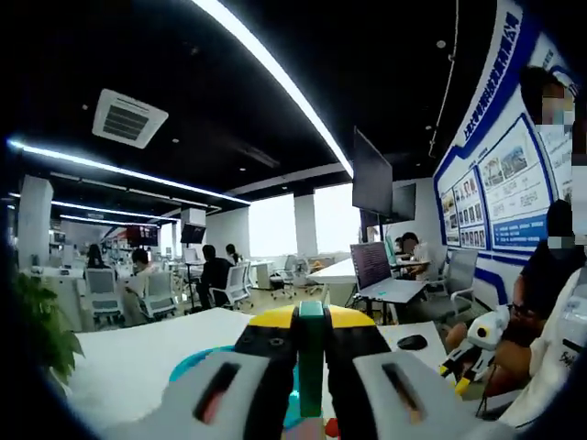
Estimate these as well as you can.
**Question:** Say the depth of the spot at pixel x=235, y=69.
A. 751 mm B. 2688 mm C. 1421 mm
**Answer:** C

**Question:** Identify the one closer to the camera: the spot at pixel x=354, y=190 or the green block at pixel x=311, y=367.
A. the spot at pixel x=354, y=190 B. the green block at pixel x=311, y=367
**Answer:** B

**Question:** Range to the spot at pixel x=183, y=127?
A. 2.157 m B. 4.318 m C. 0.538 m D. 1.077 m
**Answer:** A

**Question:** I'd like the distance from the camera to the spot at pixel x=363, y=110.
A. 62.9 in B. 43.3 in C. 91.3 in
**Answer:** C

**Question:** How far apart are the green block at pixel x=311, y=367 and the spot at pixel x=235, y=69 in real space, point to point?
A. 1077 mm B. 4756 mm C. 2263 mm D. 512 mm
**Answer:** C

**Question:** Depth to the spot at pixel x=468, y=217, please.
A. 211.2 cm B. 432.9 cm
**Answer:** A

